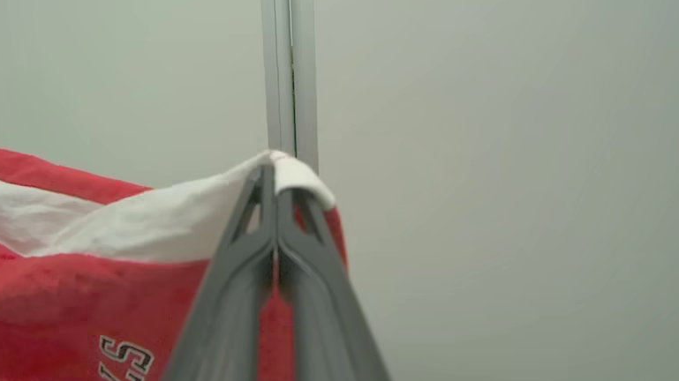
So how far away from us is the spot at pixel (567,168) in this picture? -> Roughly 57.4 centimetres
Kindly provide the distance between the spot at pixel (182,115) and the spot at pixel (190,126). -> Roughly 2.0 centimetres
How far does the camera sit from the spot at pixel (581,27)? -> Roughly 53.9 centimetres
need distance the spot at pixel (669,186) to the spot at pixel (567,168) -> Roughly 11.4 centimetres
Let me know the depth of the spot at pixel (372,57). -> Roughly 58.2 centimetres
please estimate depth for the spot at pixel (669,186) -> Roughly 56.0 centimetres
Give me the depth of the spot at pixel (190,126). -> Roughly 63.0 centimetres
